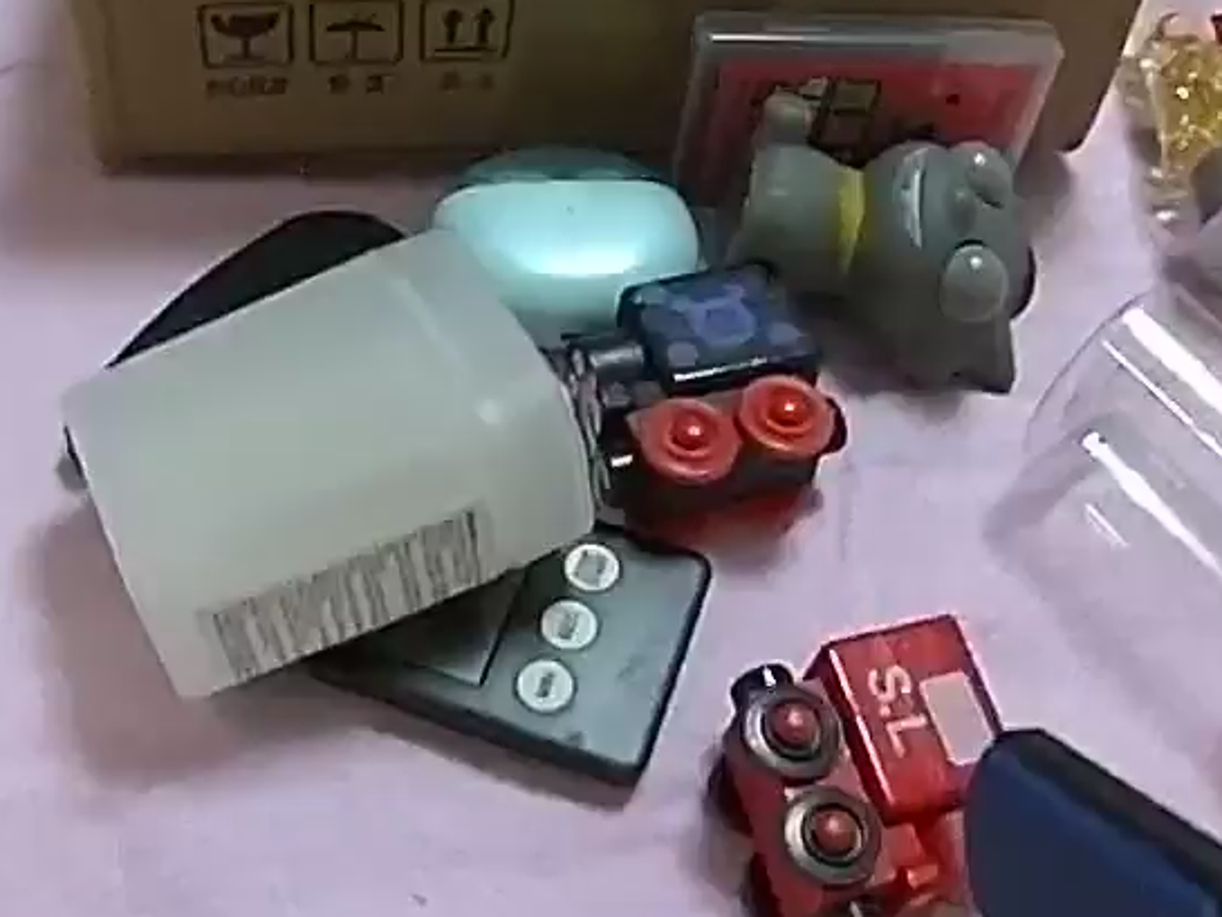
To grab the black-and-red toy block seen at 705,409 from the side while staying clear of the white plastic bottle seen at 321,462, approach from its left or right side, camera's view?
right
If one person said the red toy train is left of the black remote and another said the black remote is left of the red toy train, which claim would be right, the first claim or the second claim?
the second claim
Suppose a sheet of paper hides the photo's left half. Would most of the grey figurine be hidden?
no
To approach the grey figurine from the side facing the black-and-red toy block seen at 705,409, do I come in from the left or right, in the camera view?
left
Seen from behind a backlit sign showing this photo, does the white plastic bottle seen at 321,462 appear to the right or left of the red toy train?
right
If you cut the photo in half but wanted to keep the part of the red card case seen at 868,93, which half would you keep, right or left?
right
